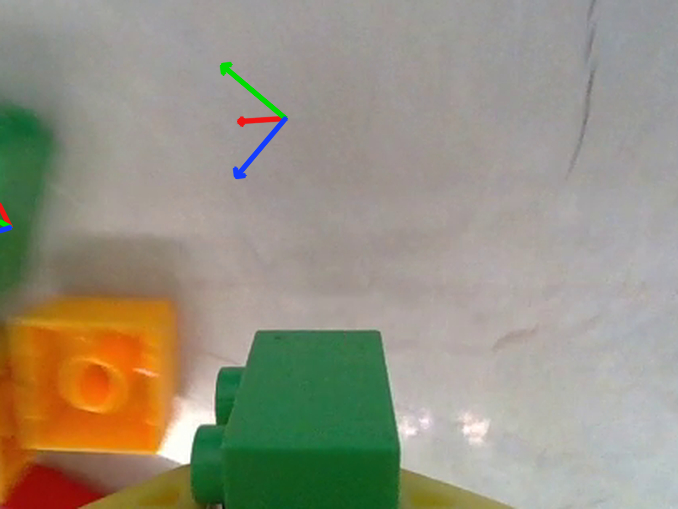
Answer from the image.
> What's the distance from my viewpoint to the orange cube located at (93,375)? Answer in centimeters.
13.8 cm
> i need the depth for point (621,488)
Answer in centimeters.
17.2 cm
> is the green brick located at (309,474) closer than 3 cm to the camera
No
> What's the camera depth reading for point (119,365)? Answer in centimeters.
13.5 cm
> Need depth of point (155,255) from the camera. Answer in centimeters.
15.1 cm
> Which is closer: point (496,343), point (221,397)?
Point (221,397)
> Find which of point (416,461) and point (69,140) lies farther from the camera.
Point (416,461)
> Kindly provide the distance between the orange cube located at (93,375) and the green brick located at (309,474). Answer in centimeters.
8.8 cm
